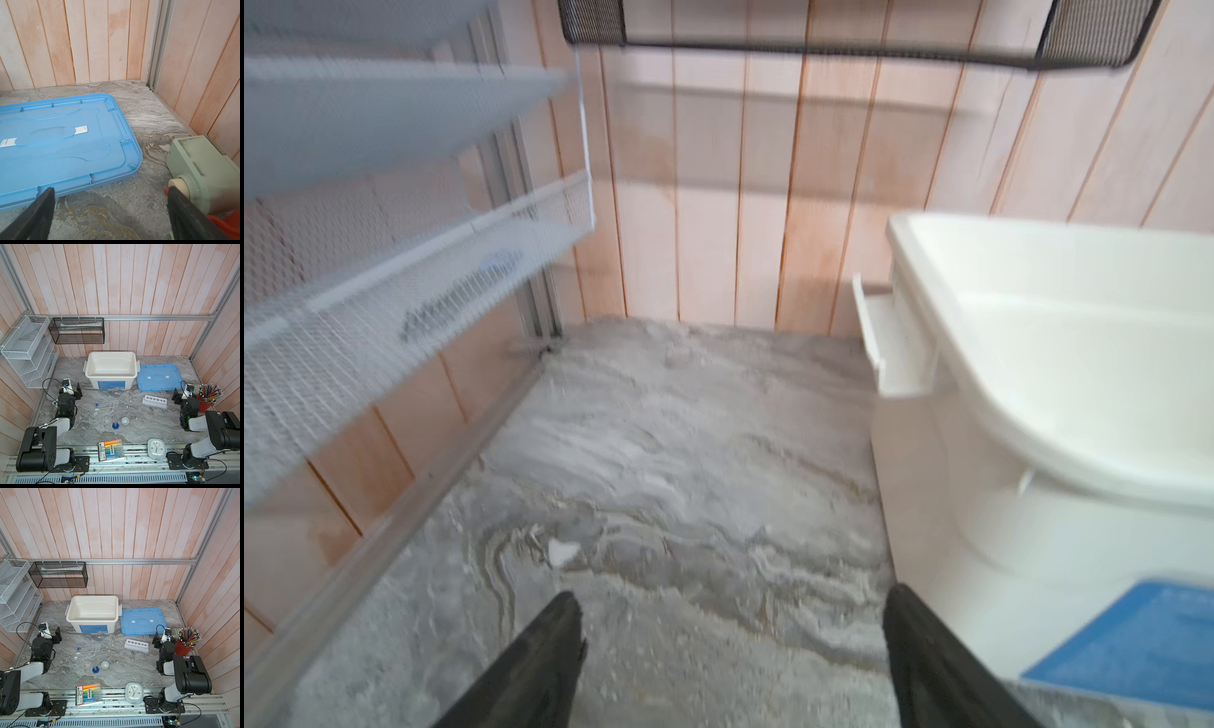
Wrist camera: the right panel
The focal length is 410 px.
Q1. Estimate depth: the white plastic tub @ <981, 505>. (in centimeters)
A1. In camera coordinates, the white plastic tub @ <981, 505> has a depth of 15.2 centimeters.

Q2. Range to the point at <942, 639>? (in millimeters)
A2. The range from the camera to the point at <942, 639> is 73 millimeters.

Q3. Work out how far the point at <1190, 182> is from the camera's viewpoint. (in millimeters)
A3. The point at <1190, 182> sits 388 millimeters from the camera.

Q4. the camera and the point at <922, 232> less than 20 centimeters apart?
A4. No

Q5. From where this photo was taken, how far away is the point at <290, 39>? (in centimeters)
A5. The point at <290, 39> is at a depth of 22.4 centimeters.

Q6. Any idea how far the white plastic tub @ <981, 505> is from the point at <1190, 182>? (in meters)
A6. The straight-line distance between the white plastic tub @ <981, 505> and the point at <1190, 182> is 0.463 meters.

